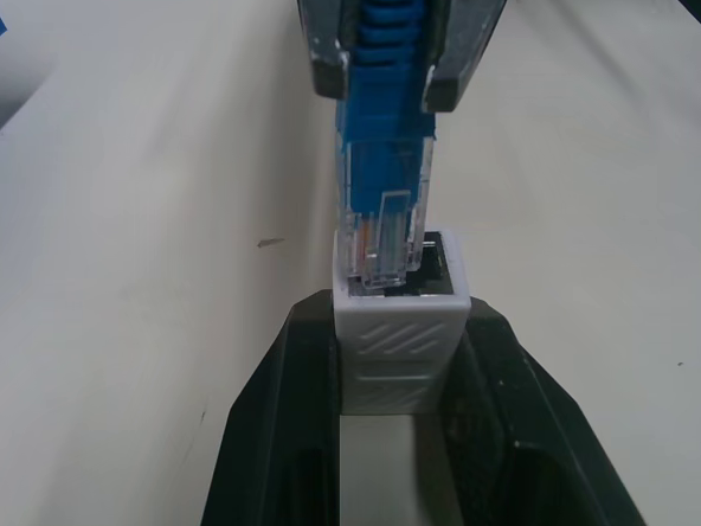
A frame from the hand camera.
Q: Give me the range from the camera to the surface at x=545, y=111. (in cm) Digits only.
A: 16.3
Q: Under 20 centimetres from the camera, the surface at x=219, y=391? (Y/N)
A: Y.
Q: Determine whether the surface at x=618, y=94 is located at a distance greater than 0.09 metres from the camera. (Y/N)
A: Y.
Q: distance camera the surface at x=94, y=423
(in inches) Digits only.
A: 3.6
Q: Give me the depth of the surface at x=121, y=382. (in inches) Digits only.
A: 3.8
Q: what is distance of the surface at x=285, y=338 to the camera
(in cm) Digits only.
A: 7.0
